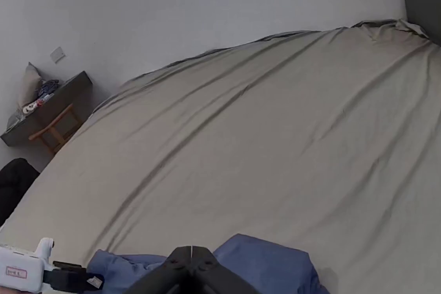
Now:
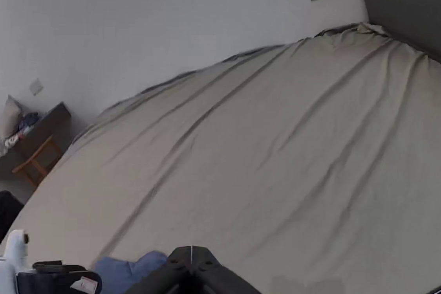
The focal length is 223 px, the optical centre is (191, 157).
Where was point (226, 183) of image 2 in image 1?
[263, 168]
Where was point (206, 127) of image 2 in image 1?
[241, 107]
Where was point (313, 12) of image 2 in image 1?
[352, 2]
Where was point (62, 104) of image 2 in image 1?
[84, 72]
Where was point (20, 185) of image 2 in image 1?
[36, 152]
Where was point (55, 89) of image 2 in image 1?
[76, 58]
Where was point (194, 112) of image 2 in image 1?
[227, 90]
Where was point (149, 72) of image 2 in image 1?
[178, 46]
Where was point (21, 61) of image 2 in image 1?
[43, 28]
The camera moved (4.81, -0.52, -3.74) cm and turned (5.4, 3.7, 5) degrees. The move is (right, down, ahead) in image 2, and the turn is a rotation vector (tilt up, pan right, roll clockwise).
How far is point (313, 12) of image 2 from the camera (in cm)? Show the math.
Match in image 1: (352, 2)
Lens distortion: too large to triangulate
Depth: about 95.1 cm
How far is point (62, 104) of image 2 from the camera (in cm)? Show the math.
Match in image 1: (84, 72)
Lens distortion: too large to triangulate
Depth: about 164.0 cm
